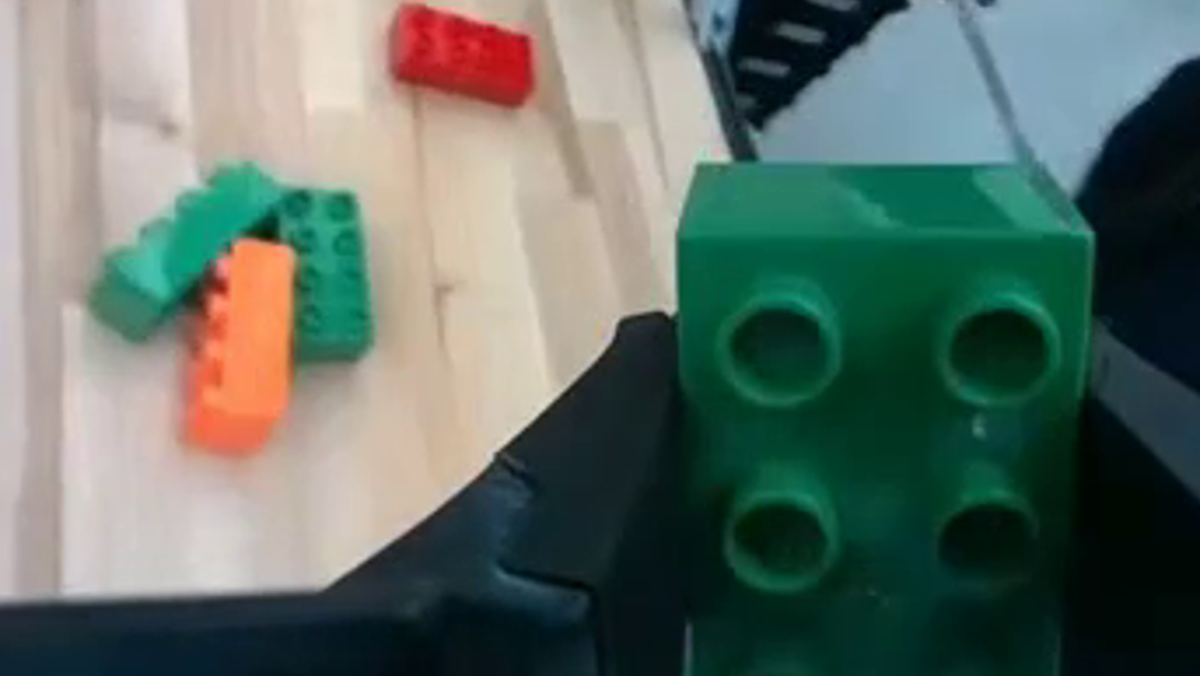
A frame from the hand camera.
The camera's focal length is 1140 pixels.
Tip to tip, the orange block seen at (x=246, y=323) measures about 7.2cm.
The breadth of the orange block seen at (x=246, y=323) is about 3.0cm.
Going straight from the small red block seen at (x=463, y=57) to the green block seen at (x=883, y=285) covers 45.7cm.
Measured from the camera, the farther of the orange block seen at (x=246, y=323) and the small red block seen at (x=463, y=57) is the small red block.
